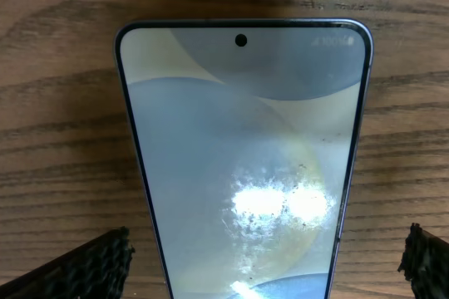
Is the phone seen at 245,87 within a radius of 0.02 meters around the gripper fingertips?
No.

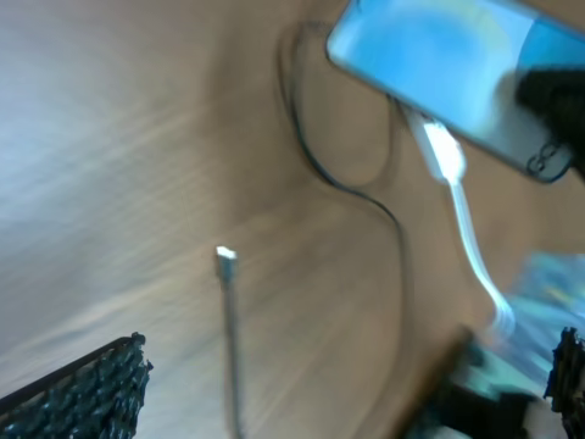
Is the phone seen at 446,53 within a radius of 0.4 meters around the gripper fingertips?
Yes.

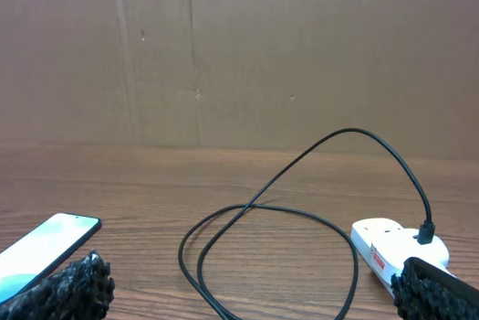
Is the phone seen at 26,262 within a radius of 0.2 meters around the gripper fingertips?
No.

